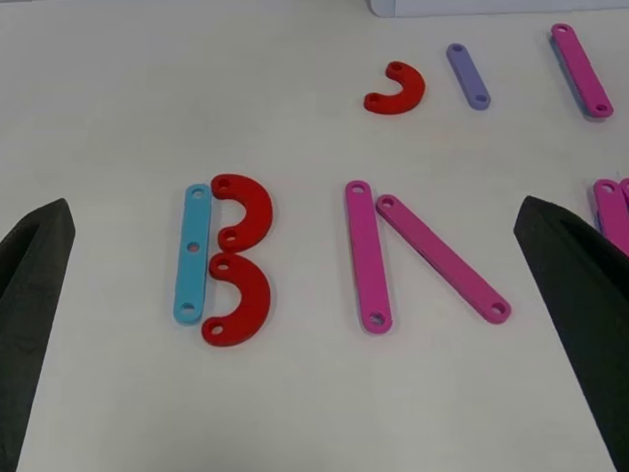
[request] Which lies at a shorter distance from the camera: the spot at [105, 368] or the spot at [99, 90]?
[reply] The spot at [105, 368]
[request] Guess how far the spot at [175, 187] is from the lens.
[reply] 17 inches
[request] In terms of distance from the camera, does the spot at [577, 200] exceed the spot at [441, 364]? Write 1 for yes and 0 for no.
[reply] 1
